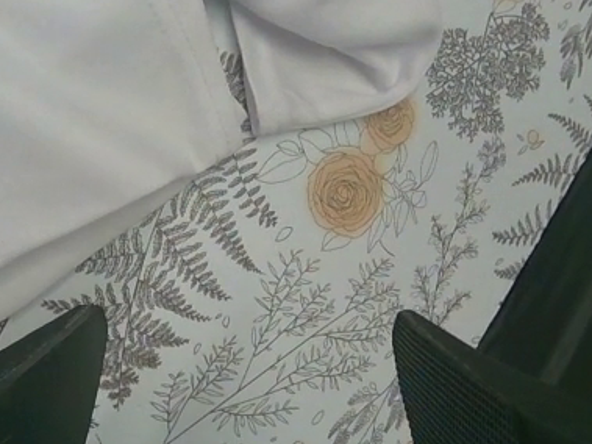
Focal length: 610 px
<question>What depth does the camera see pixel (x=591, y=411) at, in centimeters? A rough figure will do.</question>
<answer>9 cm.</answer>
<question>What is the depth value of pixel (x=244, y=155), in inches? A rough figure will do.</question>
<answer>10 in.</answer>
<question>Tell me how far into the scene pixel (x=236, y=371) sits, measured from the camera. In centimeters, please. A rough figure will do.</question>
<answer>27 cm.</answer>
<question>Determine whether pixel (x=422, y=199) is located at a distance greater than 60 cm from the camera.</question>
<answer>No.</answer>
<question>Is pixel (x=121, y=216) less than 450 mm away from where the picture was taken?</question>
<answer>Yes.</answer>
